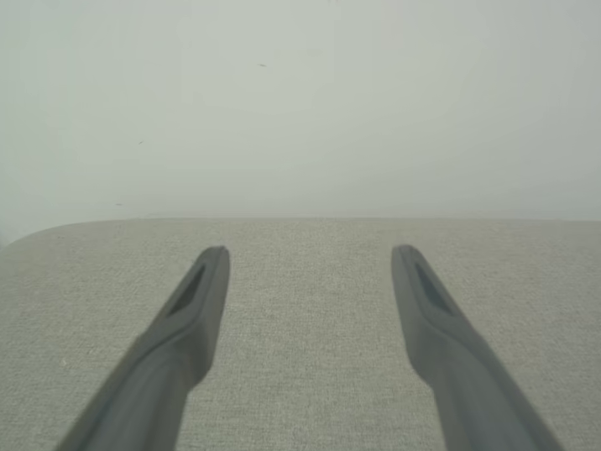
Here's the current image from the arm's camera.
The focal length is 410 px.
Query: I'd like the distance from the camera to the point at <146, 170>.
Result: 74.7 cm, roughly.
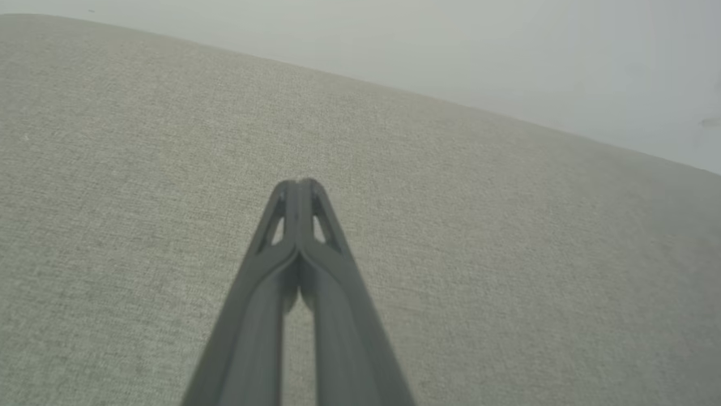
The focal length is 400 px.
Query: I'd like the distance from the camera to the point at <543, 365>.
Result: 24.1 cm, roughly.
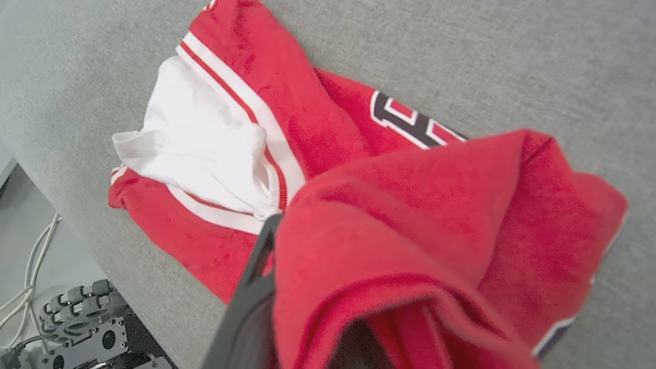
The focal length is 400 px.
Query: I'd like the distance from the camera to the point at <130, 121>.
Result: 30.6 cm, roughly.
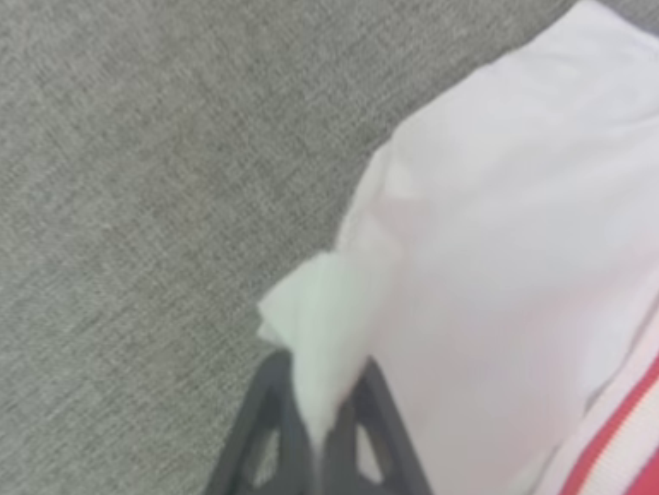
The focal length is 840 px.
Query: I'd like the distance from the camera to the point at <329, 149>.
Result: 17.5 cm, roughly.
